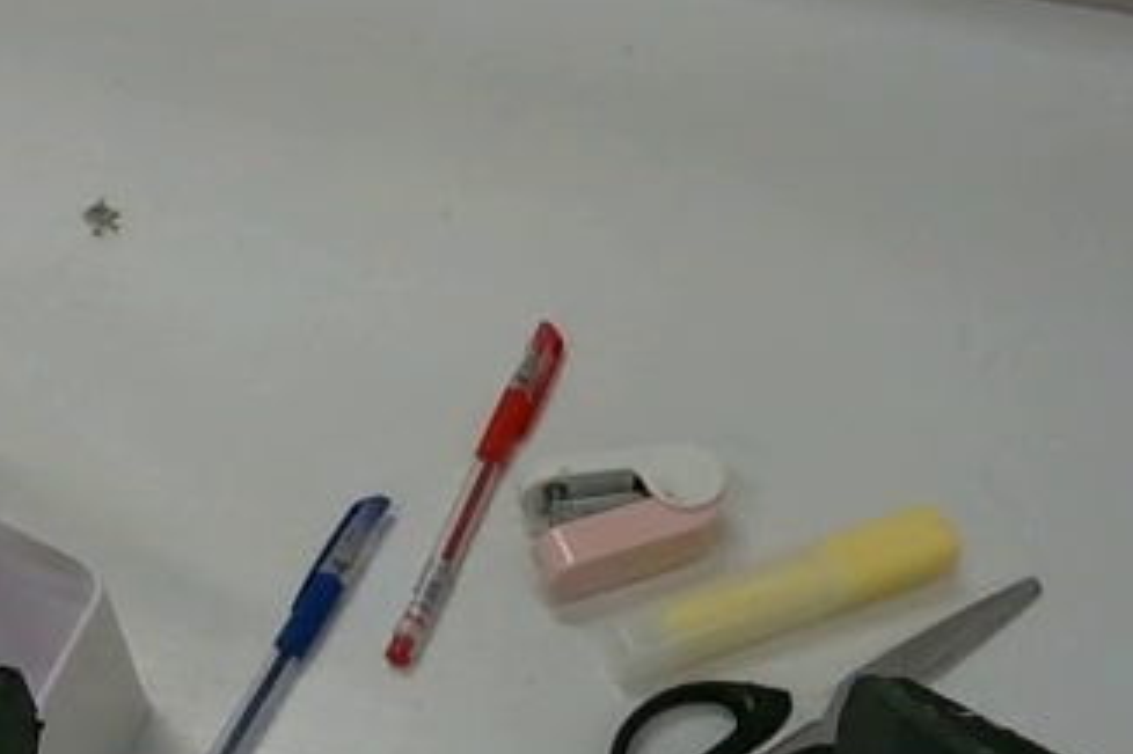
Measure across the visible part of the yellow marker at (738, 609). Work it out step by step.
True size: about 11.6 cm
Opposite edges: (608, 656), (952, 533)
Size in the image = sqrt((952 - 608)^2 + (656 - 533)^2) = 365 px
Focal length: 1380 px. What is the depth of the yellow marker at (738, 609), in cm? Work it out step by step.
Depth = focal length * true size / size in the image = 1380 * 11.6 / 365 = 43.9 cm
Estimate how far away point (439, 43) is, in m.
0.609
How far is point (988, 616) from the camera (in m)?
0.430
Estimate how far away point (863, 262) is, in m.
0.522
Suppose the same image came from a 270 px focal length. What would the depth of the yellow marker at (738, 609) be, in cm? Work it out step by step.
Depth = focal length * true size / size in the image = 270 * 11.6 / 365 = 8.6 cm
